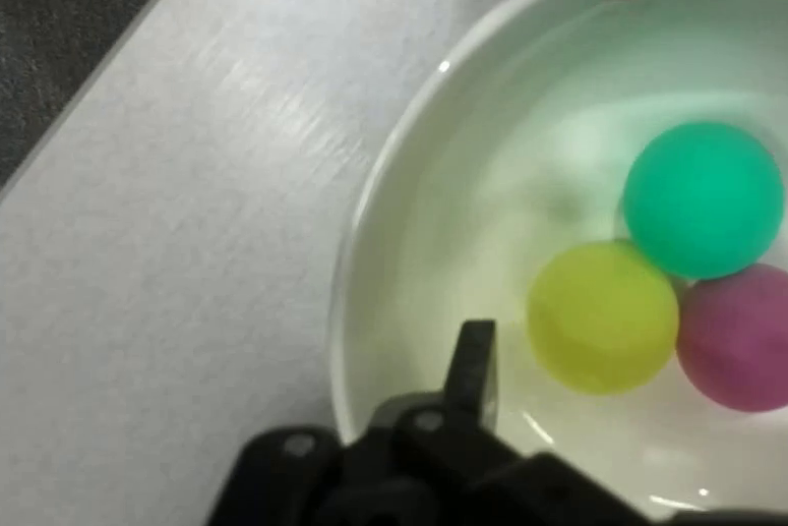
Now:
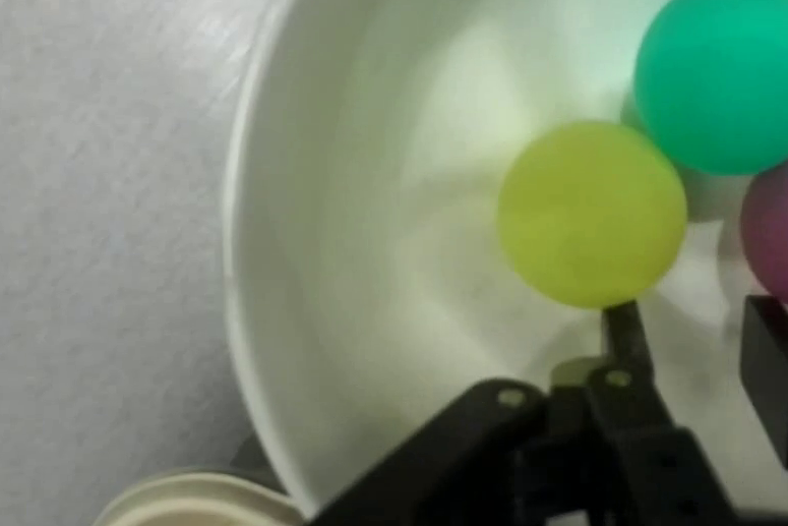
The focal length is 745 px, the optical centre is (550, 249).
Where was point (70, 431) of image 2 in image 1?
[157, 463]
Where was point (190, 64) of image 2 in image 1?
[274, 159]
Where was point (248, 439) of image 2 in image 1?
hidden
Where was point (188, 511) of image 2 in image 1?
out of view
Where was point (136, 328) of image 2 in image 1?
[218, 375]
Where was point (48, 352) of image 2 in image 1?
[142, 395]
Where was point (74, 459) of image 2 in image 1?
[159, 487]
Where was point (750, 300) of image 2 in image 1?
moved
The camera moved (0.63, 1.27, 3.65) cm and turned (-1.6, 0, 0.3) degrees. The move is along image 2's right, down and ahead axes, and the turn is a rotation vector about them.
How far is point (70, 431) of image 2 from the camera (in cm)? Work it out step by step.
In image 1: (157, 463)
Lens distortion: small
Without the rotation = (157, 463) rotated by (1.6, 0, -0.3) degrees = (161, 443)
Parallax in x = 161 - 70 = 91 px
Pixels from centre = 161 - 550 = -389 px
Depth = (focal length * move right - pixels from centre * move ahead) / parallax = (745 * 0.63 - (-389) * 3.65) / 91 = (469.35 - (-1419.85)) / 91 = 1889.2 / 91 = 20.8 cm
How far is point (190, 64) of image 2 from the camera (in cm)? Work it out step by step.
In image 1: (274, 159)
Lens distortion: small
Without the rotation = (274, 159) rotated by (1.6, 0, -0.3) degrees = (272, 139)
Parallax in x = 272 - 190 = 82 px
Pixels from centre = 272 - 550 = -278 px
Depth = (focal length * move right - pixels from centre * move ahead) / parallax = (745 * 0.63 - (-278) * 3.65) / 82 = (469.35 - (-1014.7)) / 82 = 1484.05 / 82 = 18.1 cm
